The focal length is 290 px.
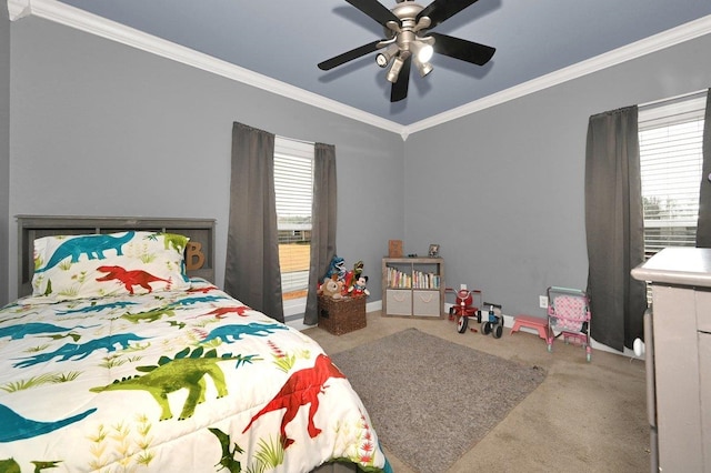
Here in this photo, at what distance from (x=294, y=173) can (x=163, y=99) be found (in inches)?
53.3

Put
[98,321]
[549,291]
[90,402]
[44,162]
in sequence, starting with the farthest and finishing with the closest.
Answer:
[549,291]
[44,162]
[98,321]
[90,402]

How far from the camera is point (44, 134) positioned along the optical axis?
206 cm

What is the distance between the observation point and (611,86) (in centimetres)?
265

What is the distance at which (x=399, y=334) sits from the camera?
10.1 ft

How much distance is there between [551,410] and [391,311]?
6.76 ft

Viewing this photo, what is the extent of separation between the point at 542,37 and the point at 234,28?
2467 millimetres

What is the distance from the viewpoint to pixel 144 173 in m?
2.44

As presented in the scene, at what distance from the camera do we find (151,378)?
765mm

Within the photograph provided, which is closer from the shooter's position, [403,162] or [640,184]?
[640,184]

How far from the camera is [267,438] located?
817 mm

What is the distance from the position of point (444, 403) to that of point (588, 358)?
1.52m

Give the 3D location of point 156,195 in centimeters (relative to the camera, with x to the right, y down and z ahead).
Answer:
(-170, -35, 248)

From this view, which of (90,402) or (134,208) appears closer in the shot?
(90,402)

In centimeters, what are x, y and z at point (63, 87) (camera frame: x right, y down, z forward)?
(-213, -109, 212)

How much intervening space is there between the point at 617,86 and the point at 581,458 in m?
3.00

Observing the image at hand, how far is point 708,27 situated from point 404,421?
3.57m

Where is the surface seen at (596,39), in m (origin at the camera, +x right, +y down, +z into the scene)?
(1.99, -1.63, 2.40)

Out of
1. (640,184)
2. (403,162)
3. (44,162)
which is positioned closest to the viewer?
(44,162)

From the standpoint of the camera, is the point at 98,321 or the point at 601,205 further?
the point at 601,205

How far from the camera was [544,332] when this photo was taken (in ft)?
9.32

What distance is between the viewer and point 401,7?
1.52 m

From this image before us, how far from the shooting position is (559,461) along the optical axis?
1.42 meters
